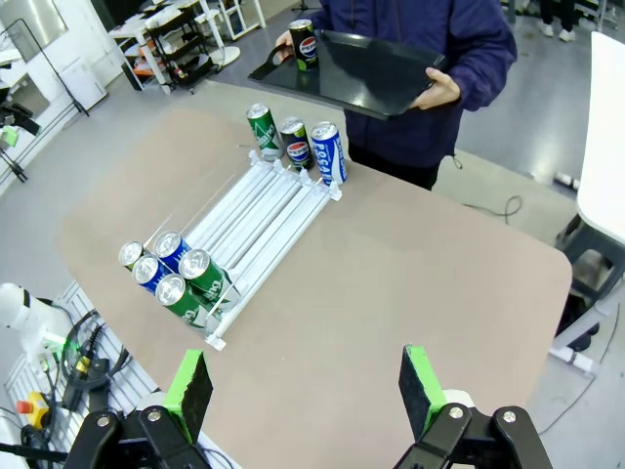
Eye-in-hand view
Operator: Work out how far the rack located at <259, 211> is from the camera's viewpoint.
Robot: It's roughly 717 mm from the lens.
Operator: How far from the camera would you say the spot at pixel <164, 83> is?
Robot: Close to 2762 mm.
Operator: Find the depth of the spot at pixel <395, 377>.
Robot: Depth: 499 mm.
Operator: Between the spot at pixel <524, 329> and the spot at pixel <182, 194>, which is at greater depth?
Robot: Farther: the spot at pixel <182, 194>
Operator: How far would I have to move to get from the rack located at <259, 211> to the spot at pixel <182, 194> in a straight line?
Robot: roughly 229 mm
Operator: Pick the nearer of the spot at pixel <43, 191> and the spot at pixel <53, 256>.
Robot: Should be the spot at pixel <53, 256>.
